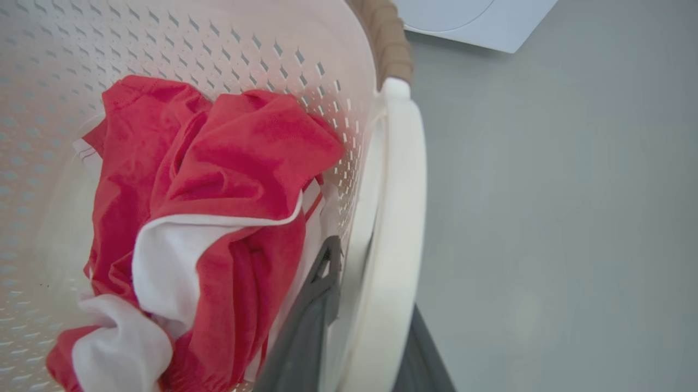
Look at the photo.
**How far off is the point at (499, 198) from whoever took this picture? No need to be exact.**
20 centimetres.

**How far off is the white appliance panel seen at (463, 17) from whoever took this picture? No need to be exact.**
20 centimetres.

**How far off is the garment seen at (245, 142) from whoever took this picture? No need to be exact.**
13 centimetres.

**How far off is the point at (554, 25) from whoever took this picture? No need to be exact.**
22 centimetres.

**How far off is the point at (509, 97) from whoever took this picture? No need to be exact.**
21 centimetres.

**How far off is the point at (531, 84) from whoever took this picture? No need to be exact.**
21 centimetres.

